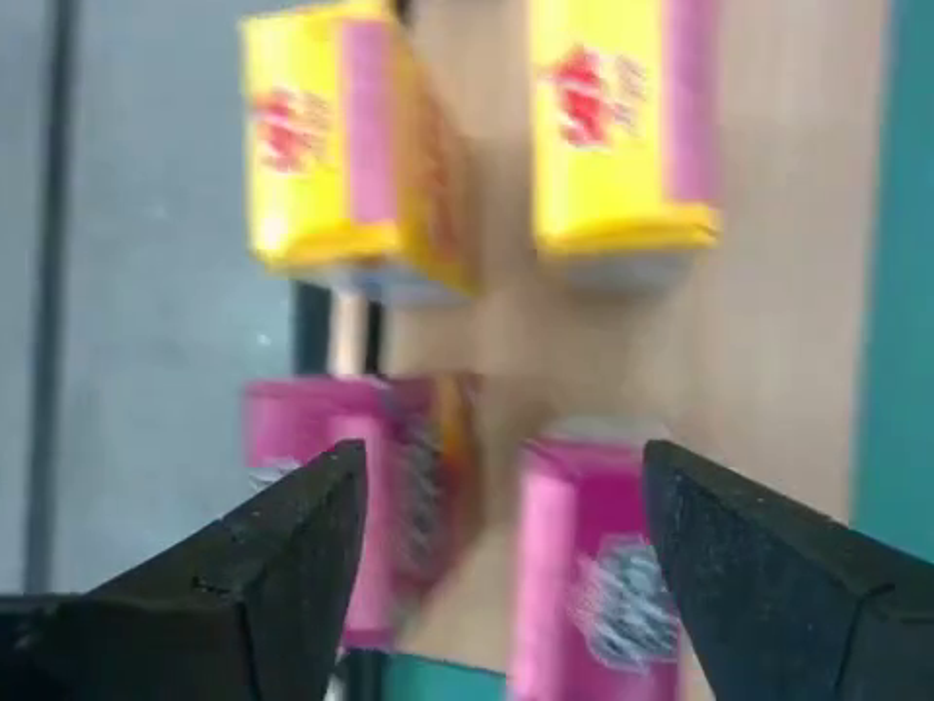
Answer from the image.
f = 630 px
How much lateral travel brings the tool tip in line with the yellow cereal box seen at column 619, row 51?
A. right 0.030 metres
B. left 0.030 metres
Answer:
A. right 0.030 metres
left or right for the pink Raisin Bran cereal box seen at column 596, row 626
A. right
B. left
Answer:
A. right
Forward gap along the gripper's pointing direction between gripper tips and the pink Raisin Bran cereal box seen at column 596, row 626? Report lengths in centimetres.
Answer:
2.2 centimetres.
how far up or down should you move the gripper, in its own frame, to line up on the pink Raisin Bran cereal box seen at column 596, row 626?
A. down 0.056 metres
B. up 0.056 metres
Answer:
A. down 0.056 metres
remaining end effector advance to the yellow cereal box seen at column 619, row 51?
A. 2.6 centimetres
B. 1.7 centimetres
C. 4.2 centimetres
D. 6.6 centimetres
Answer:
D. 6.6 centimetres
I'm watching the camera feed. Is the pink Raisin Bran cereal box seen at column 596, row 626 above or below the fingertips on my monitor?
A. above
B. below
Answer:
B. below
